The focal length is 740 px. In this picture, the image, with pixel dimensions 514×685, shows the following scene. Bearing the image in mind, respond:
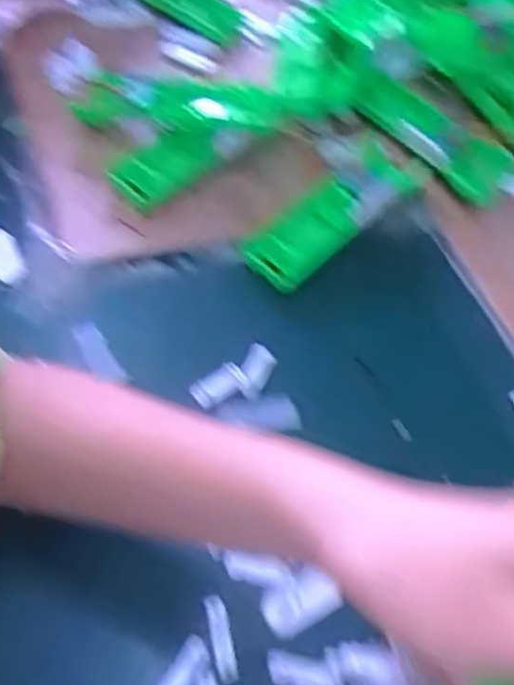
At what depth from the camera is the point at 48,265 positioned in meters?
0.528

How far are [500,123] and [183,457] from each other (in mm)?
479

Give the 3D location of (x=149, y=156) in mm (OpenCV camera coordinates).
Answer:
(-84, -143, 578)

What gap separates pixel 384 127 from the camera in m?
0.630

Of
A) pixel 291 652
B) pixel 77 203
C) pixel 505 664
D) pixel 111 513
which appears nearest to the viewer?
pixel 505 664

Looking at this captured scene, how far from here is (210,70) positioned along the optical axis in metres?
0.683

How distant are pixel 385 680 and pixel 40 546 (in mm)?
203

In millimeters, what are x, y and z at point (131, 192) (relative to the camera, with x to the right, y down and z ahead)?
(-96, -114, 565)

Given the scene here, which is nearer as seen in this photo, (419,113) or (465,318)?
(465,318)

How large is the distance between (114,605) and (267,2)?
0.598m

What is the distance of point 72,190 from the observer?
573 millimetres

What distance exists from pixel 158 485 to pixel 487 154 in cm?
43.5

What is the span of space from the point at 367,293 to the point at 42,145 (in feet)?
0.943

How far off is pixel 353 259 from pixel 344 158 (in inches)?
3.90

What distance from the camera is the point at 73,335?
0.500 metres

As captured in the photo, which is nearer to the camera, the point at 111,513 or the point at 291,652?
the point at 111,513

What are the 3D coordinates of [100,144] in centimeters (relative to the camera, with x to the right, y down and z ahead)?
(-12.7, -16.0, 60.4)

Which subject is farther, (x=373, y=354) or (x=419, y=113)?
(x=419, y=113)

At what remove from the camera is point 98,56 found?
0.665 m

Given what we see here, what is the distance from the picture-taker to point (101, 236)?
545 millimetres

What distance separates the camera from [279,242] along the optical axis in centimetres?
53.8

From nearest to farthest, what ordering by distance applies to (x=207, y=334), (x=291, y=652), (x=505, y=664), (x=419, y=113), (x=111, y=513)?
(x=505, y=664), (x=111, y=513), (x=291, y=652), (x=207, y=334), (x=419, y=113)

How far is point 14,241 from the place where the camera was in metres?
0.535
